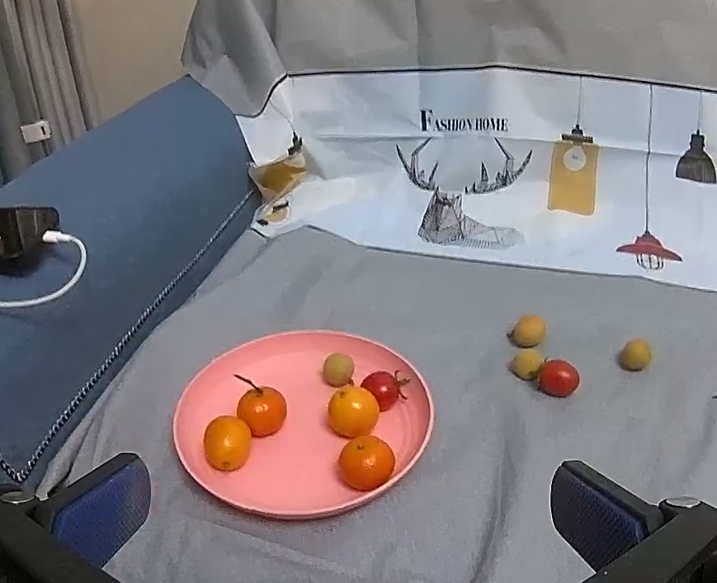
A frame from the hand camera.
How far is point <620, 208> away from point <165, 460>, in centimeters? 59.8
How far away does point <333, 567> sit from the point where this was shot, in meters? 0.367
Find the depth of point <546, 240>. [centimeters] 69.7
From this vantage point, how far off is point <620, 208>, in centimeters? 72.1
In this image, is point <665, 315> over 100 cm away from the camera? No
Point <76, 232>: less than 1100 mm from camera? Yes
